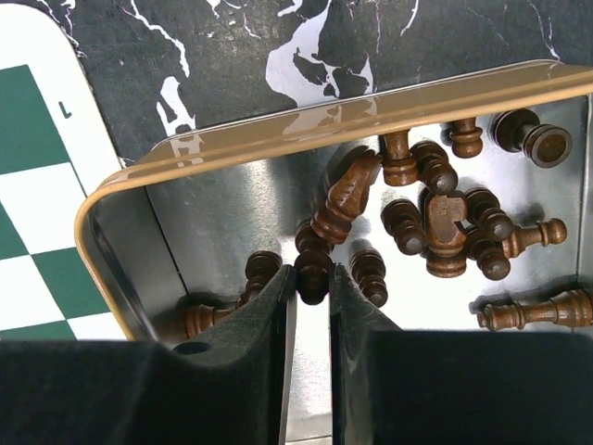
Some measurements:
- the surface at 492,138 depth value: 15.5 centimeters
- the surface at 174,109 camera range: 16.2 centimeters
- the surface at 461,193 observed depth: 15.7 centimeters
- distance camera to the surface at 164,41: 15.2 centimeters
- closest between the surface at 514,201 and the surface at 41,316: the surface at 514,201
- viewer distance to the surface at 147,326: 14.8 centimeters
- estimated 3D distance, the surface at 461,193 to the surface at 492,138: 2.5 centimeters
